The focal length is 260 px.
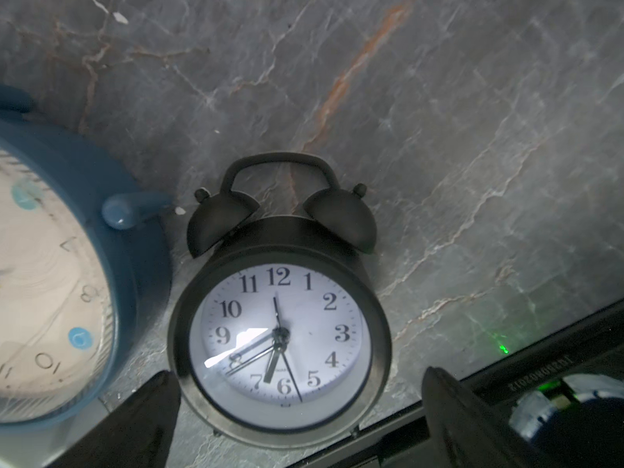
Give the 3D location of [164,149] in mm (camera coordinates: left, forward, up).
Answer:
(68, 117, 36)

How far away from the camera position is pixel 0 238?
0.096m

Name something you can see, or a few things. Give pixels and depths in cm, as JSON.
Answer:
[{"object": "small black twin-bell alarm clock", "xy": [278, 332], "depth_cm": 10.3}, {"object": "blue-rimmed round clock", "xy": [15, 275], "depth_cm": 10.0}]

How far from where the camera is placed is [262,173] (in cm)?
12.1

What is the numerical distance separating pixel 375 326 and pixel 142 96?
134 millimetres

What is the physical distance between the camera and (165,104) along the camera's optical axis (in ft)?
0.370

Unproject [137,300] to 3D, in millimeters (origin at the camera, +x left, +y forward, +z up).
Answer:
(71, 102, -25)

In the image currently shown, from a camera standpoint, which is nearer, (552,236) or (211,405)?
(211,405)

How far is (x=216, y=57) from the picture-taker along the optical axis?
0.109 m

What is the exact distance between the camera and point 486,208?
12.8cm

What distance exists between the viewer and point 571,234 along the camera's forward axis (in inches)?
5.22

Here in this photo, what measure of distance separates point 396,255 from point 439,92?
70mm

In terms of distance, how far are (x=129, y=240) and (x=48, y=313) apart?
4.9 centimetres

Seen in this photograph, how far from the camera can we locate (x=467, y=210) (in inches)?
5.05

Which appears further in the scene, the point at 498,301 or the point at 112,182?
the point at 498,301

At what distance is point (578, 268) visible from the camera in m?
0.137

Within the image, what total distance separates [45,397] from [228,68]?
0.157 meters

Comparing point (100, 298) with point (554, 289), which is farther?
point (554, 289)
